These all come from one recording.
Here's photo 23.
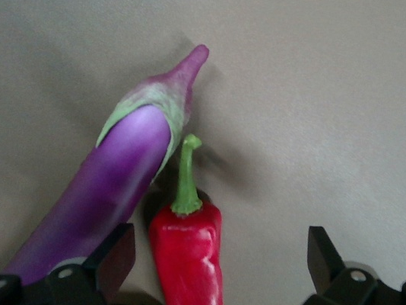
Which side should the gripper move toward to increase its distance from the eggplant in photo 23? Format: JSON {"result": "right"}
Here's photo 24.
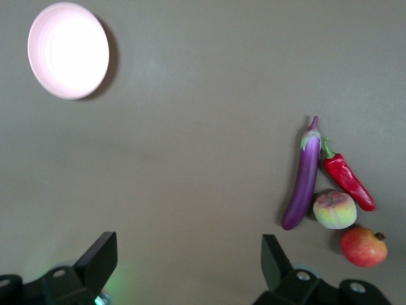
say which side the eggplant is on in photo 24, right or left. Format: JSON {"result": "right"}
